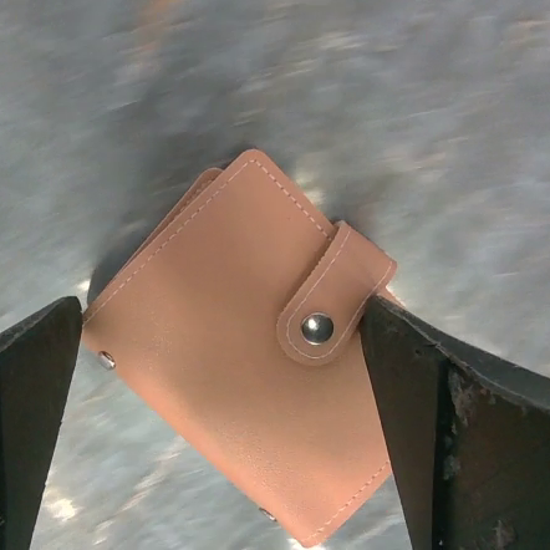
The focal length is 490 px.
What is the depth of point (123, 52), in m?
0.146
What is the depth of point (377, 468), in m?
0.152
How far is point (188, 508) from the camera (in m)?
0.174
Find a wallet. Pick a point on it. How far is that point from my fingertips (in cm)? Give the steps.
Where the fingertips would meet: pixel (217, 310), depth ~ 14.9 cm
Wallet: pixel (228, 320), depth ~ 14.7 cm
Ahead = object depth - fingertip depth = 14.7 - 14.9 = -0.2 cm
Right of the fingertips ~ 0.3 cm
Down from the fingertips ~ 0.3 cm
Distance = sqrt(ahead**2 + right**2 + down**2) = sqrt((-0.2)**2 + 0.3**2 + 0.3**2) = 0.5 cm
